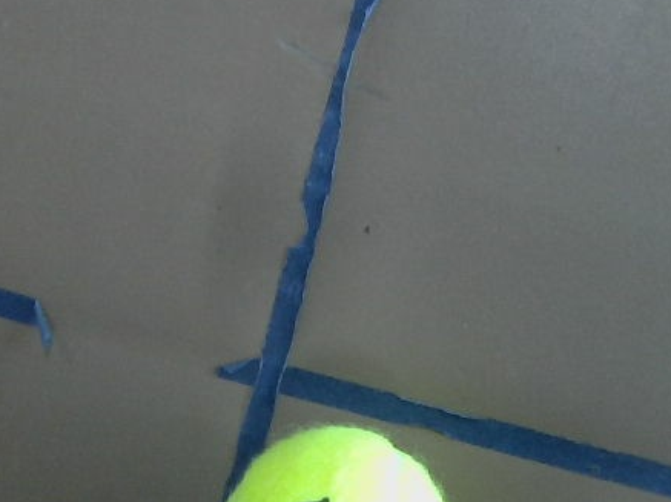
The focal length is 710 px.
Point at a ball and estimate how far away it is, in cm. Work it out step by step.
Pixel: (332, 488)
Endpoints: (234, 490), (438, 490)
Span in pixels = 438 - 234 = 204 px
Actual span: about 5.8 cm
Distance = focal length * actual span / span in pixels = 710 * 5.8 / 204 = 20.2 cm
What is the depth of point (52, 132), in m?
0.273
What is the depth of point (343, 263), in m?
0.255
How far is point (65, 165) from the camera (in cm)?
27.1
